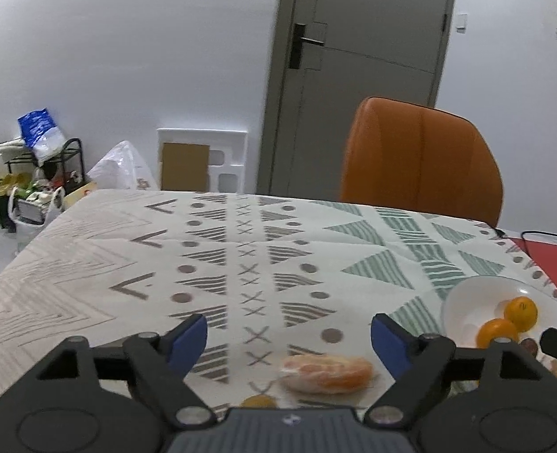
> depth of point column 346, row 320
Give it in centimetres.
The depth is 27.6cm.
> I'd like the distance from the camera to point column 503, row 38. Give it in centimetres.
Roughly 96.2cm from the viewpoint.
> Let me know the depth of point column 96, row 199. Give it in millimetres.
Looks like 436mm.
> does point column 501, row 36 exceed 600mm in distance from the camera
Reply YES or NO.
YES
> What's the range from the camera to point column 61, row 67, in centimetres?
Estimated at 134.6cm.
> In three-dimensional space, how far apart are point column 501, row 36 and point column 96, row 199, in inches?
I get 59.8in.
